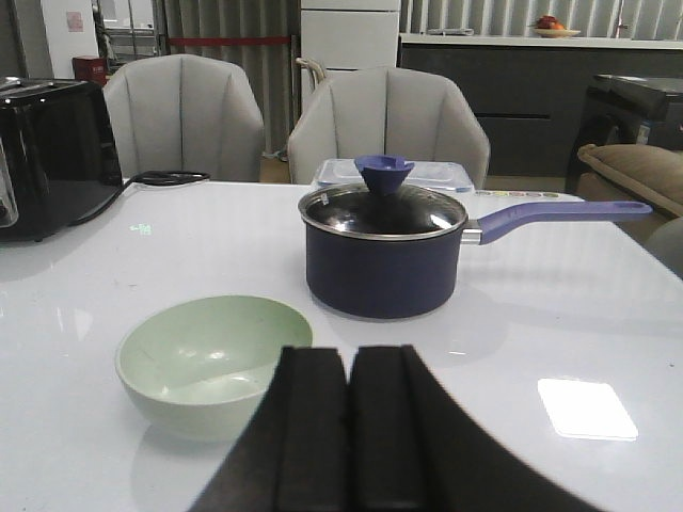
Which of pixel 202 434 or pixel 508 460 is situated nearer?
pixel 508 460

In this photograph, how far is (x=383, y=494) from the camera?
0.077 metres

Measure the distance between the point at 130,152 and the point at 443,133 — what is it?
0.889 metres

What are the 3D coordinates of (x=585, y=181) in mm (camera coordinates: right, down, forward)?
(763, -191, 1633)

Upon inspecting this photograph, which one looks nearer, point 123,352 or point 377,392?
point 377,392

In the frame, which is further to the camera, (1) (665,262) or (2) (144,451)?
(1) (665,262)

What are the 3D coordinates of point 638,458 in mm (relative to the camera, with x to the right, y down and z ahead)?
(202, 144, 356)

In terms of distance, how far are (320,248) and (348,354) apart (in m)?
0.107

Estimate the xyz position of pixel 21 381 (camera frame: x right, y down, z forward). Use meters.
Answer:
(-0.251, 0.109, 0.421)

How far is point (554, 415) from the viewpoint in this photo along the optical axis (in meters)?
0.394

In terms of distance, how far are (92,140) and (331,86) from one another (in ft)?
2.344

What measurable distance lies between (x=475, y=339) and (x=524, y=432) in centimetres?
11.8

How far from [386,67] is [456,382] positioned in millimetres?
1114

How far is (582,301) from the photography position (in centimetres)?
55.8

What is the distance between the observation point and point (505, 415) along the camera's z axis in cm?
39.2

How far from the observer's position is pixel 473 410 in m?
0.397

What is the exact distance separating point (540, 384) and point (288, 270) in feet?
0.986

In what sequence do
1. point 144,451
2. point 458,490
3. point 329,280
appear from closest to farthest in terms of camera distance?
point 458,490 → point 144,451 → point 329,280

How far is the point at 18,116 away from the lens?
602 mm

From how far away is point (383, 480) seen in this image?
7.9cm

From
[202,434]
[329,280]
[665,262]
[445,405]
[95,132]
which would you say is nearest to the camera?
[445,405]

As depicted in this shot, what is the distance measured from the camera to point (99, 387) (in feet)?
1.356

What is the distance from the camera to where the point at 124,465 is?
0.342 meters
